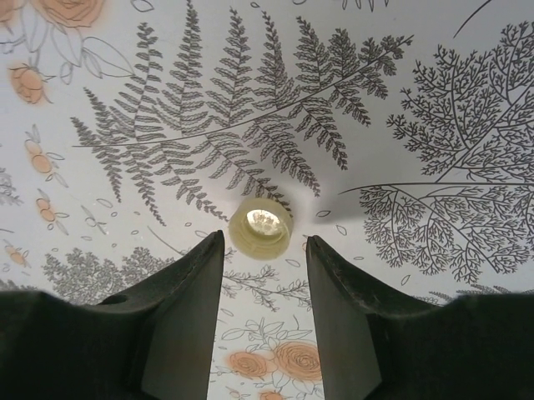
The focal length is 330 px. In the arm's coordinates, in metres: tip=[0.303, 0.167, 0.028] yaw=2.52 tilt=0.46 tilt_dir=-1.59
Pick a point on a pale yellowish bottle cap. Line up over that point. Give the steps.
Pale yellowish bottle cap: pixel (260, 227)
Spot straight below the gripper: (272, 226)
Error right in the picture ≈ -0.006 m
Error up in the picture ≈ -0.002 m
Picture right, in the arm's axes = (cos(yaw), sin(yaw)) = (cos(2.52), sin(2.52)) = (-0.813, 0.582)
Picture up, in the arm's axes = (-sin(yaw), cos(yaw)) = (-0.582, -0.813)
Move = error right · picture right + error up · picture up = -0.006 · (-0.813, 0.582) + (-0.002) · (-0.582, -0.813) = (0.006, -0.002) m
Goal = tip + move = (0.303, 0.167) + (0.006, -0.002) = (0.309, 0.165) m
Distance to move = √(0.006² + (-0.002)²) = 0.006 m
Lined up to begin with (within 0.02 m)? 0.006 < 0.02, so yes
